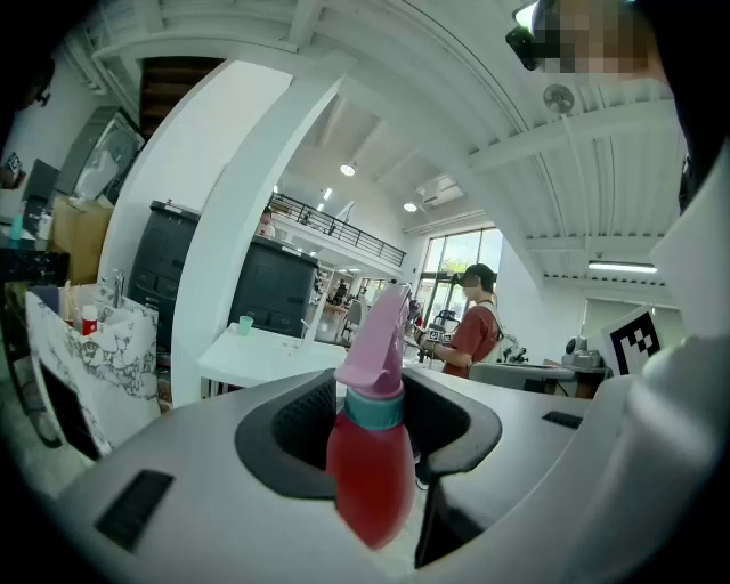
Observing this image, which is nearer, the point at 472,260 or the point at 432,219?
the point at 472,260

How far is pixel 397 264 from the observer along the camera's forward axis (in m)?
7.727

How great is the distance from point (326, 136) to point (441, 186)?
414.8cm

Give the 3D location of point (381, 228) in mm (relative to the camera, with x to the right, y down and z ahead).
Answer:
(656, -2637, 7079)

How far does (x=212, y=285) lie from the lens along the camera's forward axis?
23.86 inches

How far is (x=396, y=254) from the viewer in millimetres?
7616

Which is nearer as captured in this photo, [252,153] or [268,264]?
[252,153]

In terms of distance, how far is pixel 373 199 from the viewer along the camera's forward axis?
6.503 m

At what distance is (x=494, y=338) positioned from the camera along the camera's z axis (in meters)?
0.876

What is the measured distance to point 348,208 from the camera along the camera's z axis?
6478mm

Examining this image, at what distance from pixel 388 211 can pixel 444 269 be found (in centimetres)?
338.5

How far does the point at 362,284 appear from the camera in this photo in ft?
26.130

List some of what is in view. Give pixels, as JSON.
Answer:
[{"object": "spray bottle", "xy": [371, 462]}]

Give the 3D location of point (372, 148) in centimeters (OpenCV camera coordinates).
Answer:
(20.7, -467.6, 473.8)

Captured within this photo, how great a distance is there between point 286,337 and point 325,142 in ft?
21.740

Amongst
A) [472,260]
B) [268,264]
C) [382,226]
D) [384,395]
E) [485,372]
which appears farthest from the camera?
[382,226]

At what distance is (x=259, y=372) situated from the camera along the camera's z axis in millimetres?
543

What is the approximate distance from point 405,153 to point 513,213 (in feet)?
14.417
